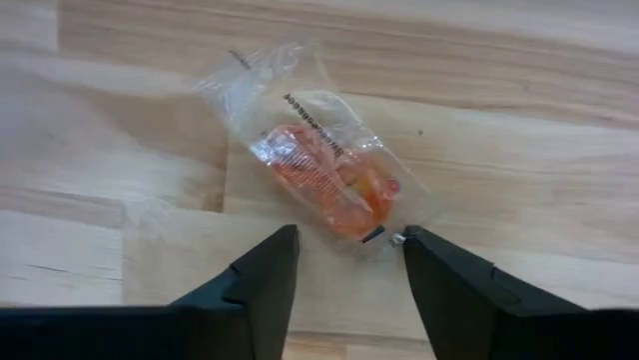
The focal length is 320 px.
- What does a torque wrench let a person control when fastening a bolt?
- It lets a person control how tightly the bolt is turned by setting the torque applied.
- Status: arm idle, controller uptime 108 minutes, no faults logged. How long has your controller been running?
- My controller has been running for 108 minutes.
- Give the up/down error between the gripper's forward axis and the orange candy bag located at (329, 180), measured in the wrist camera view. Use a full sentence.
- In the wrist camera image, the vertical offset of the orange candy bag located at (329, 180) from the gripper's pointing line is 0.8 in up.
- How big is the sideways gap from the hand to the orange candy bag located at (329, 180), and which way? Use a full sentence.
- The TCP must translate sideways to align with the orange candy bag located at (329, 180), by 0.3 in to the left.
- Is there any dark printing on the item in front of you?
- Yes, there is dark printing on it.
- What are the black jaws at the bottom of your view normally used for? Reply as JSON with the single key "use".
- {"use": "gripping and holding objects"}
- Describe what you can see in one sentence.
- A clear plastic packet with something orange inside lies on a pale wooden surface, with my black gripper fingers close to it.
